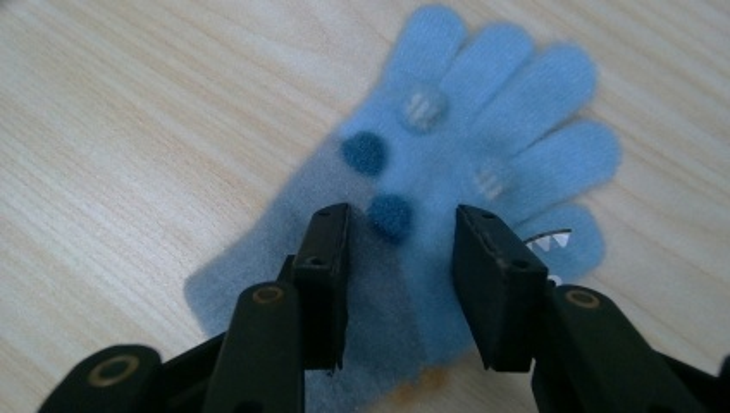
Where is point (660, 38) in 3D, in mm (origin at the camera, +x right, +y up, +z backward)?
(94, 53, -118)

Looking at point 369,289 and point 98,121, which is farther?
point 98,121

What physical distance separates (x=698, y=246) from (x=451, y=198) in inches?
3.18

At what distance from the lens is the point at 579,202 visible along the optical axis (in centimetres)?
11.4

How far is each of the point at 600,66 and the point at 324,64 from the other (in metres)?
0.087

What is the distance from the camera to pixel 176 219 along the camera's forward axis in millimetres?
116

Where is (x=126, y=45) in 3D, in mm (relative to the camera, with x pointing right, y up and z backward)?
(-78, 53, -121)

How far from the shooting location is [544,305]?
6.6cm

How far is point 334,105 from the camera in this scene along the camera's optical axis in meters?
0.118

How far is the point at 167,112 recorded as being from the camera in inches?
4.68

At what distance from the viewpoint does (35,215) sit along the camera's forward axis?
0.117 metres

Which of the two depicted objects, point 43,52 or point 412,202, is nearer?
point 412,202

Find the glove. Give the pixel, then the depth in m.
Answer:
(481, 110), 0.109 m

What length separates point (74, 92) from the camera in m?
0.120

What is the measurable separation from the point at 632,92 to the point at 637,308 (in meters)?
0.067

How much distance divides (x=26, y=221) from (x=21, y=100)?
1.55 inches

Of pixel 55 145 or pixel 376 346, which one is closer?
pixel 376 346

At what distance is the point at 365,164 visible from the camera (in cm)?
11.0
